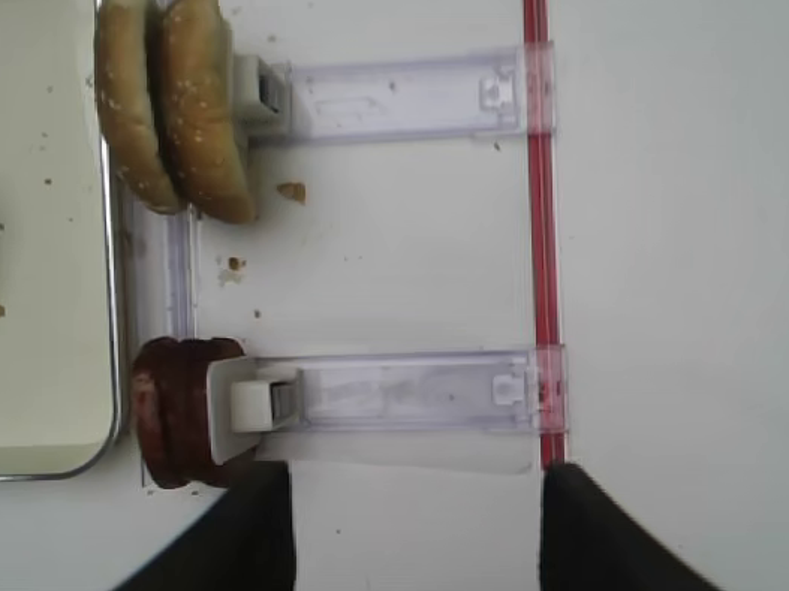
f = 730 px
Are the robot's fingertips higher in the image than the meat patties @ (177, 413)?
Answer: No.
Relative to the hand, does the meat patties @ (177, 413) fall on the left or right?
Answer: Left.
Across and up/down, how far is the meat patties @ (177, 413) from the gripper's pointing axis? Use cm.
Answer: Left: 9.0 centimeters and down: 6.1 centimeters.
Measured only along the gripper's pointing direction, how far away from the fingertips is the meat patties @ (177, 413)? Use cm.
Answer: Approx. 14.5 centimeters.
